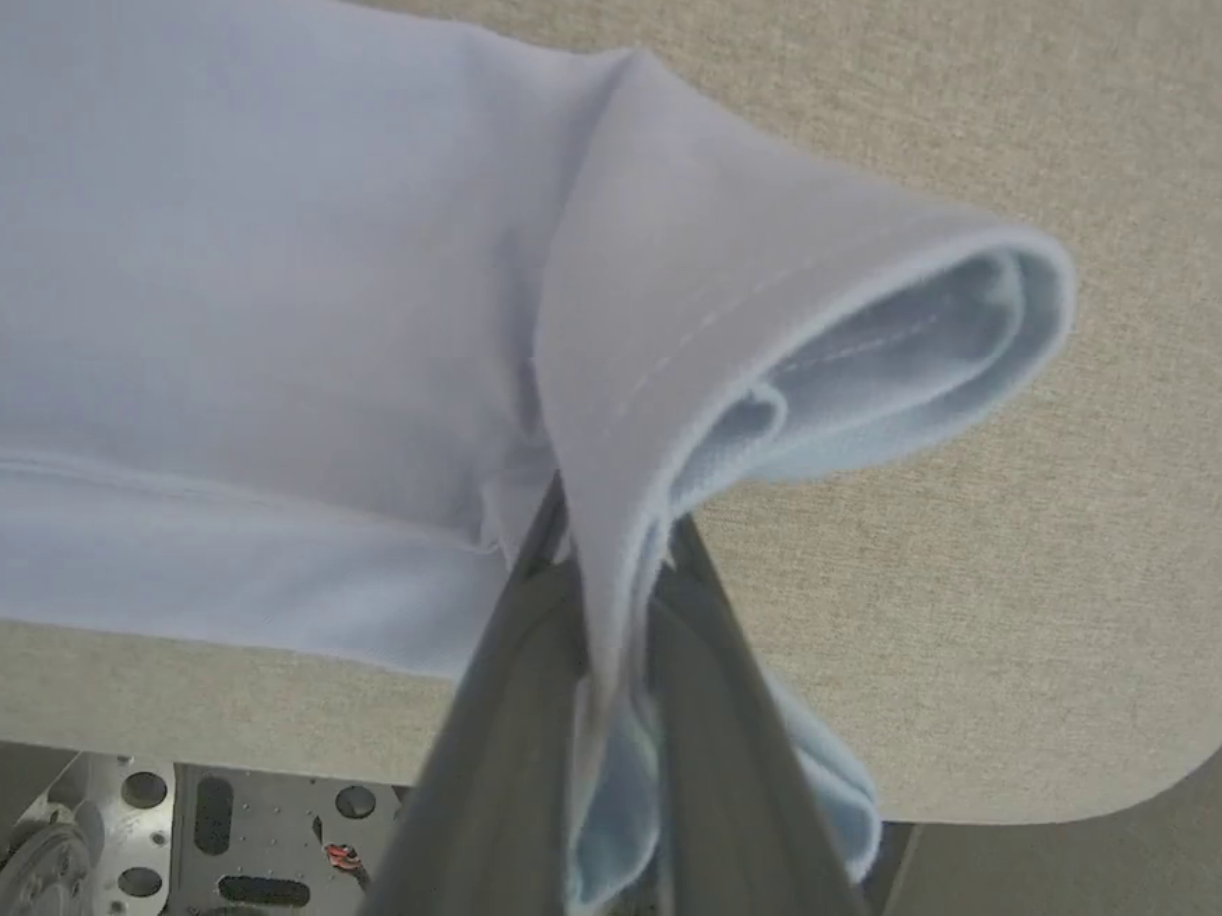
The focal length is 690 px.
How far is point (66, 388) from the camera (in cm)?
15.7
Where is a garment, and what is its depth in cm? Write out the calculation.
Pixel: (204, 261)
Edge pixels: (188, 637), (418, 19)
Size in pixels = √((418 − 188)² + (637 − 19)²) = 659 px
True size ≈ 16.0 cm
Depth = focal length × true size ÷ size in pixels = 690 × 16.0 ÷ 659 = 16.8 cm
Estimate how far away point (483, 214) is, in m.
0.16
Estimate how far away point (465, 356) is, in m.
0.17
